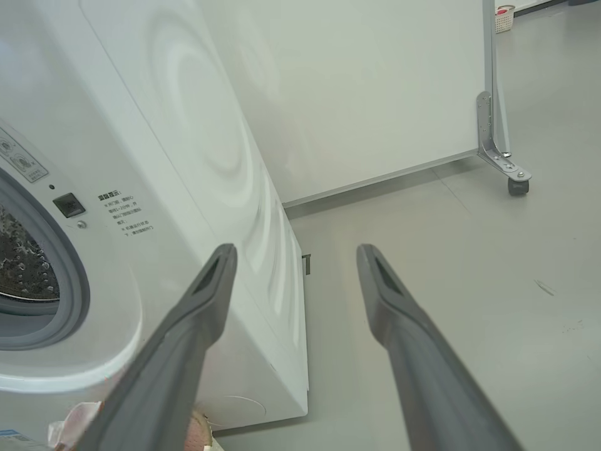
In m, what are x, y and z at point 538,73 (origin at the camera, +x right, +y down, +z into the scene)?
(1.101, -0.703, 1.482)

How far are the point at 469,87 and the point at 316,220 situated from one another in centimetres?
54.8

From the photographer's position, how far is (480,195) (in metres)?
0.864

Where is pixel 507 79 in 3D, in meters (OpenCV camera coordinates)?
(0.982, -0.691, 1.525)

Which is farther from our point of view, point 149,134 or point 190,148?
point 190,148

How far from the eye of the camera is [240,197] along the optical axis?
477mm

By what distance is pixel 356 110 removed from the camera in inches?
33.27

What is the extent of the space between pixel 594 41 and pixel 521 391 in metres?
2.031

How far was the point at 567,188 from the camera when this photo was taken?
780 millimetres

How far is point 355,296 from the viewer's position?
2.318 ft

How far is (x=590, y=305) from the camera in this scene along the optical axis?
52.3 centimetres

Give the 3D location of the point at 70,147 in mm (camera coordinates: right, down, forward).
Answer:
(-184, -63, 238)

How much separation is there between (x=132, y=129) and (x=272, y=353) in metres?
0.317

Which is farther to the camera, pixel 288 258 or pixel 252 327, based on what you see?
pixel 288 258

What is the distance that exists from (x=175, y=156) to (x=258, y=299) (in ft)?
0.703

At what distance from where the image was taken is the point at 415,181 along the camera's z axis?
103.0 centimetres

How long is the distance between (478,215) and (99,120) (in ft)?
2.744

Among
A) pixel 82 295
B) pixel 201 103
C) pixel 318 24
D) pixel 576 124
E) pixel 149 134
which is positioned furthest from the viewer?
pixel 576 124

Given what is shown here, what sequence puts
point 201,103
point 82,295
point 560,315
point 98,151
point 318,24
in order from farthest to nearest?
1. point 318,24
2. point 560,315
3. point 201,103
4. point 82,295
5. point 98,151

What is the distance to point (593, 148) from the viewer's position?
2.882 ft

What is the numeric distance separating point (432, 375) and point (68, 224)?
1.130 ft

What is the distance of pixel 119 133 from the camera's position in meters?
0.239

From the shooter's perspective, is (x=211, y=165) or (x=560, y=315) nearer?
(x=211, y=165)
